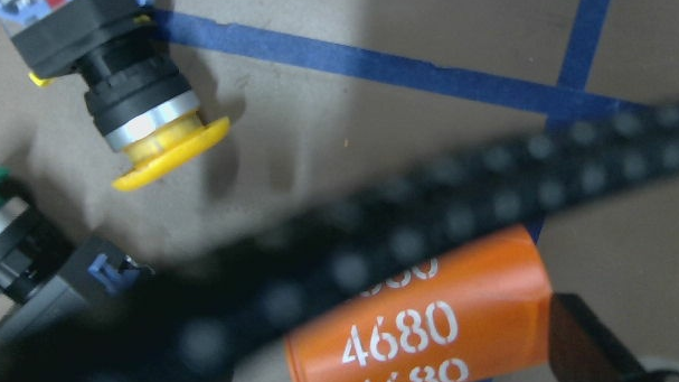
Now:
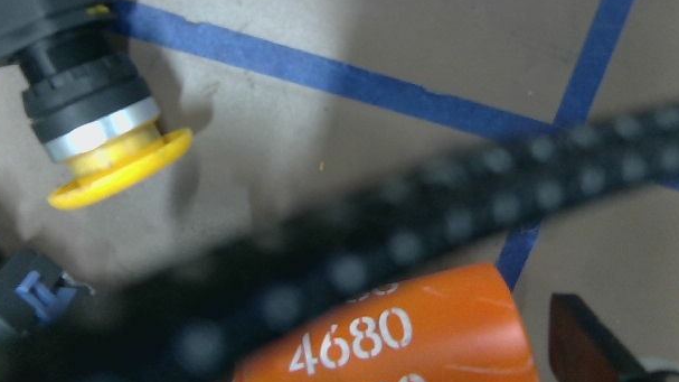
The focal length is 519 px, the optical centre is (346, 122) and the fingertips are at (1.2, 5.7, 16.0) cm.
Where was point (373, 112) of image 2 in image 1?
[388, 90]
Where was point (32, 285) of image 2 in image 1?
[102, 265]
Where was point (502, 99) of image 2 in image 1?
[506, 67]
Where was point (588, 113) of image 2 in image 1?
[589, 74]
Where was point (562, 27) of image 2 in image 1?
out of view
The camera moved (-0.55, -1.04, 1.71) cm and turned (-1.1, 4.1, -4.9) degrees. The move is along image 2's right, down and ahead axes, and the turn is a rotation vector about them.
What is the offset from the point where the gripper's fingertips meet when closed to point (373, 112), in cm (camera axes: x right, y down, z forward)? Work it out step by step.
In image 1: (388, 90)
Lens distortion: small
With the camera's turn undone = (388, 90) rotated by (1.1, -4.1, 4.9) degrees = (354, 82)
Shift in y = 82 - 112 = -30 px
Pixels from centre = 82 - 122 = -40 px
Depth = (focal length · move down - pixels from centre · move ahead) / shift = (519 · (-1.04) - (-40) · 1.71) / (-30) = (-539.76 - (-68.4)) / (-30) = -471.36 / (-30) = 15.7 cm
Right of the camera = (x - centre x) · depth / focal length = (373 - 346) · 15.7 / 519 = 0.8 cm
Down from the camera = (y - centre y) · depth / focal length = (112 - 122) · 15.7 / 519 = -0.3 cm
Offset = (right, down, depth) - fingertips = (0.8, -0.3, 15.7) - (1.2, 5.7, 16.0) = (-0.4, -6.0, -0.3) cm
If I closed now, would that point be between the fingertips? no
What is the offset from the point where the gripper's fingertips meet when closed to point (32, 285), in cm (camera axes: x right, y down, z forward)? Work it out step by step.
In image 1: (102, 265)
Lens distortion: small
With the camera's turn undone = (102, 265) rotated by (1.1, -4.1, 4.9) degrees = (45, 236)
Shift in y = 236 - 285 = -49 px
Pixels from centre = 236 - 122 = 114 px
Depth = (focal length · move down - pixels from centre · move ahead) / shift = (519 · (-1.04) - 114 · 1.71) / (-49) = (-539.76 - 194.94) / (-49) = -734.7 / (-49) = 15.0 cm
Right of the camera = (x - centre x) · depth / focal length = (32 - 346) · 15.0 / 519 = -9.1 cm
Down from the camera = (y - centre y) · depth / focal length = (285 - 122) · 15.0 / 519 = 4.7 cm
Offset = (right, down, depth) - fingertips = (-9.1, 4.7, 15.0) - (1.2, 5.7, 16.0) = (-10.3, -1.0, -1.0) cm
If I closed now, would that point be between the fingertips? no
